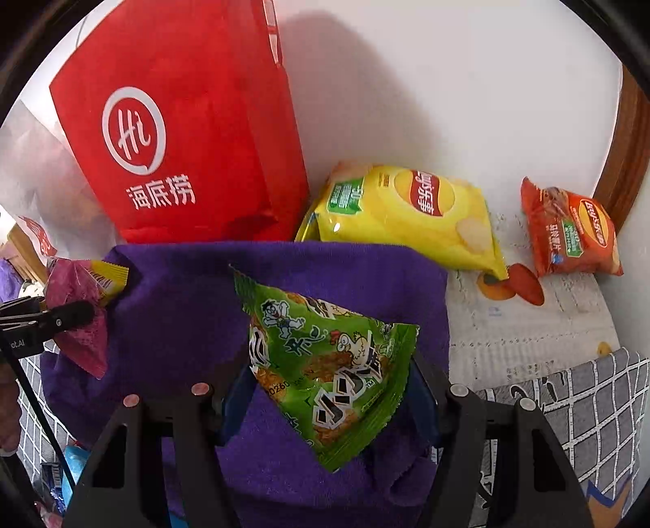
At which pixel can you see a green snack packet, and how far away, in cm?
x=329, y=365, 8.3 centimeters
The yellow crisp bag or the spot at pixel x=345, y=401: which one is nearer the camera?
The spot at pixel x=345, y=401, it seems.
